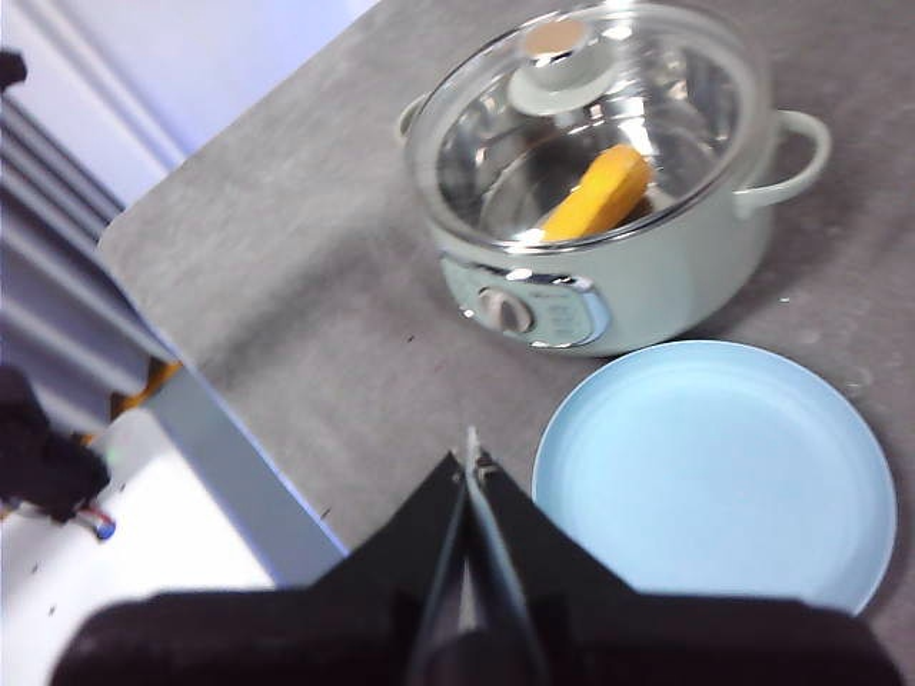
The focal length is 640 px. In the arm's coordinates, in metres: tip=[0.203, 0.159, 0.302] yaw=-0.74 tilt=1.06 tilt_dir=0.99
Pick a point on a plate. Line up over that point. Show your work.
Plate: pixel (721, 472)
Going straight down, the gripper lands: below the image
Gap right in the image: about 0.088 m
Gap up in the image: about 0.124 m
Image right, in the arm's axes = (cos(yaw), sin(yaw)) = (cos(-0.74), sin(-0.74)) = (0.738, -0.674)
Image up, in the arm's axes = (-sin(yaw), cos(yaw)) = (0.674, 0.738)
Move = gap right * image right + gap up * image up = 0.088 * (0.738, -0.674) + 0.124 * (0.674, 0.738) = (0.149, 0.032) m
Goal = tip + move = (0.203, 0.159) + (0.149, 0.032) = (0.352, 0.191) m
Distance to move = sqrt(0.149^2 + 0.032^2) = 0.152 m
Lined up before moving (within 0.02 m)? 0.152 >= 0.02, so no
